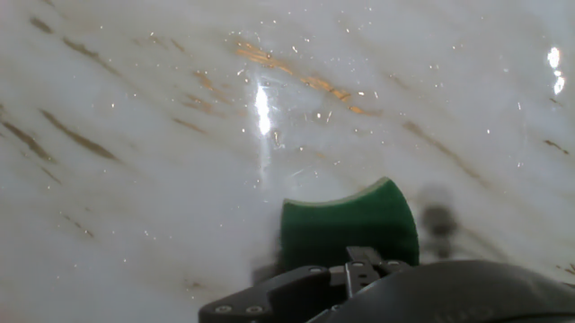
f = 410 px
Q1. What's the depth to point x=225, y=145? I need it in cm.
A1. 32.4 cm

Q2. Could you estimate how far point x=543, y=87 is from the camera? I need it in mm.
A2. 331 mm

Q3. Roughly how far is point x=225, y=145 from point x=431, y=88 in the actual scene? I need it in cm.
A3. 17.2 cm

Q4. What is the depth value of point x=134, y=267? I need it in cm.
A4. 32.1 cm

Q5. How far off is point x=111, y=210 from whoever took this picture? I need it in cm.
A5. 32.1 cm

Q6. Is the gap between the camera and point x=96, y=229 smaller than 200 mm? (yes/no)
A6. no

